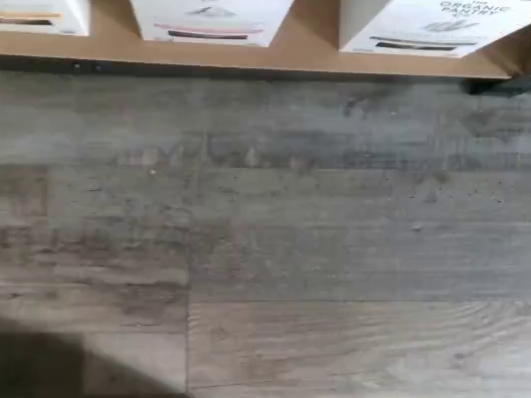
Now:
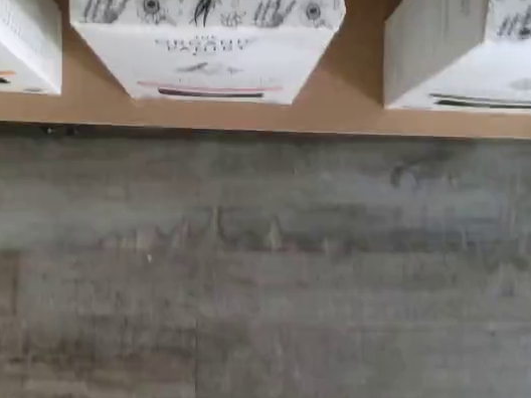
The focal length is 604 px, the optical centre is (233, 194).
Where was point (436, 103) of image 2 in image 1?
[376, 45]
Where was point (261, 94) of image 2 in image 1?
[246, 37]
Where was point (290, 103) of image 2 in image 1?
[267, 45]
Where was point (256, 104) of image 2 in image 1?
[241, 46]
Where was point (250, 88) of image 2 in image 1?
[239, 31]
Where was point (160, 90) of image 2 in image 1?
[169, 32]
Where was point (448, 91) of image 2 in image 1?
[383, 35]
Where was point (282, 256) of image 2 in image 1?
[258, 171]
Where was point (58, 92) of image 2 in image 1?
[86, 35]
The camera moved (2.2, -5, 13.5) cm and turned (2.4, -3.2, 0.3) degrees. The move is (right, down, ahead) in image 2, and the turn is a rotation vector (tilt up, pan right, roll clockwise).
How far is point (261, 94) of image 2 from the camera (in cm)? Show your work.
In image 1: (246, 37)
Lens distortion: small
Corrected for the turn = (246, 37) rotated by (-2.4, 3.2, -0.3) degrees = (279, 63)
Shift in y = 63 − 94 = -31 px
Pixels from centre = 63 − 194 = -131 px
Depth = (focal length × move down − pixels from centre × move ahead) / shift = (604 × (-5) − (-131) × 13.5) / (-31) = (-3020 − (-1768.5)) / (-31) = -1251.5 / (-31) = 40.4 cm
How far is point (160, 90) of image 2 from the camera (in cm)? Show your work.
In image 1: (169, 32)
Lens distortion: small
Corrected for the turn = (169, 32) rotated by (-2.4, 3.2, -0.3) degrees = (203, 60)
Shift in x = 203 − 160 = 43 px
Pixels from centre = 203 − 233 = -30 px
Depth = (focal length × move right − pixels from centre × move ahead) / shift = (604 × 2.2 − (-30) × 13.5) / 43 = (1328.8 − (-405)) / 43 = 1733.8 / 43 = 40.3 cm
